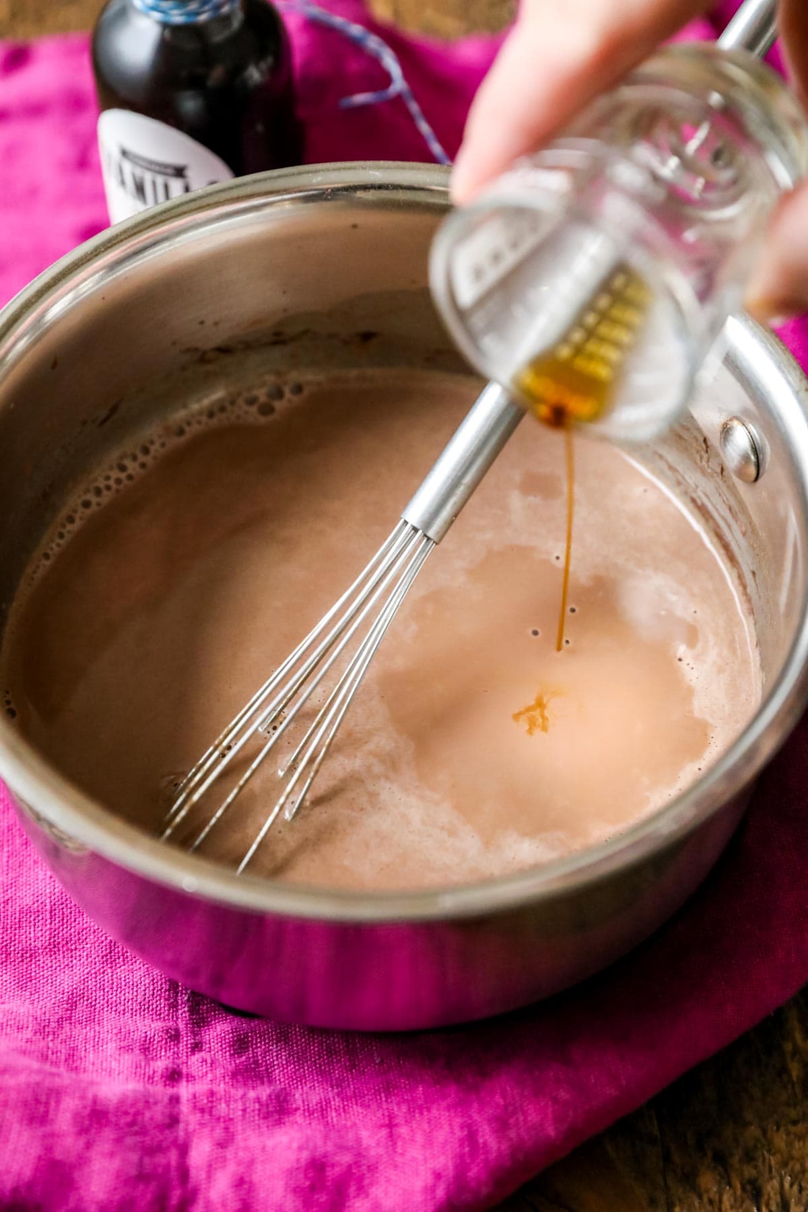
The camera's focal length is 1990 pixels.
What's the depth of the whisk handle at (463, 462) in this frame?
Approx. 47.0 cm.
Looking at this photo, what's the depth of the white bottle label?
Approx. 54.9 cm.
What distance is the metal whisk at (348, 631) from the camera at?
Approx. 50.0 cm.
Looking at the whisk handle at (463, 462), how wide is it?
Approx. 1.1 cm.
